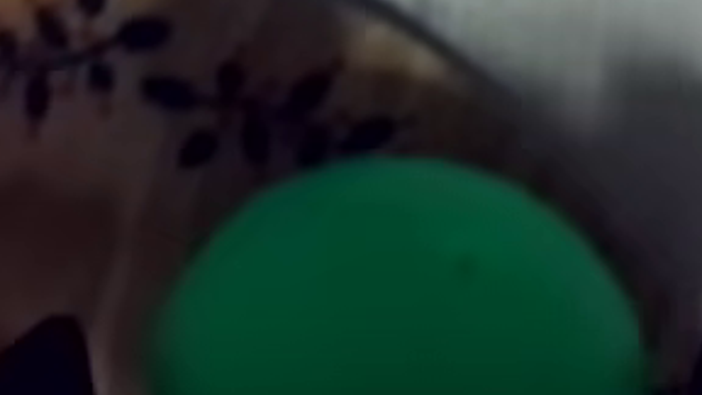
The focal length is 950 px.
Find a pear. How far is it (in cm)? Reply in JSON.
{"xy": [403, 379], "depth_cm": 9.4}
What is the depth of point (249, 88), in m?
0.140
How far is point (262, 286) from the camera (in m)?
0.100
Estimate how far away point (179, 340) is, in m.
0.104
